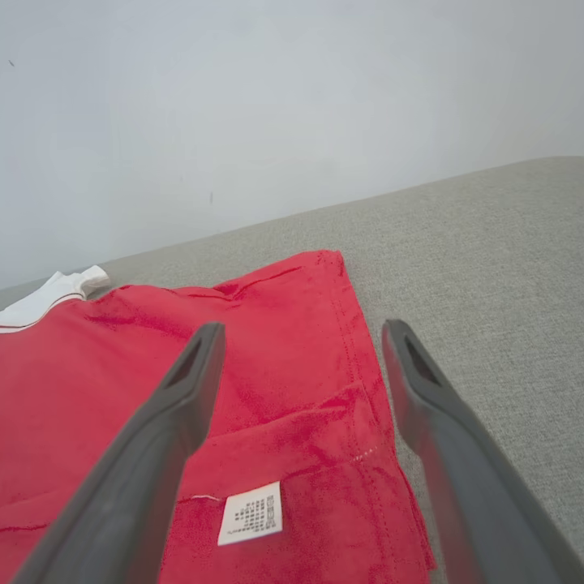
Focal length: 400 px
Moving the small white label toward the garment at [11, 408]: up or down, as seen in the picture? up
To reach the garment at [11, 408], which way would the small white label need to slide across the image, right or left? left
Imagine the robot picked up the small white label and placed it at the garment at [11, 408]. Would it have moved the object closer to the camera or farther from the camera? farther
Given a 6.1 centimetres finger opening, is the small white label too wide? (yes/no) No
